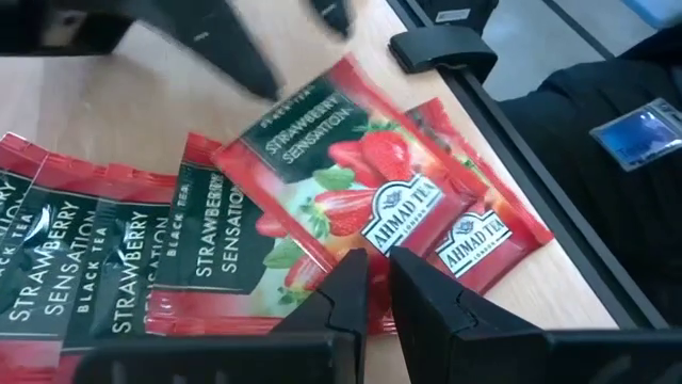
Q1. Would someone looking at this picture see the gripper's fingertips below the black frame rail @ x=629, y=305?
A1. no

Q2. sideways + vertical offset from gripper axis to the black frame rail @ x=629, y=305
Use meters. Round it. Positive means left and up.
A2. -0.10, -0.03

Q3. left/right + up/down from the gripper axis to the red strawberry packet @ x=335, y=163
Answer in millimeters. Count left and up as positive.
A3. +13, +24

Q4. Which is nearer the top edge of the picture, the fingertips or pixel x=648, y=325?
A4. the fingertips

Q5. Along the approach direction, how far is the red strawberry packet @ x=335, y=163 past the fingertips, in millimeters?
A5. 22

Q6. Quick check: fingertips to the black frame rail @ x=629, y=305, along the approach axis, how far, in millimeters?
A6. 11

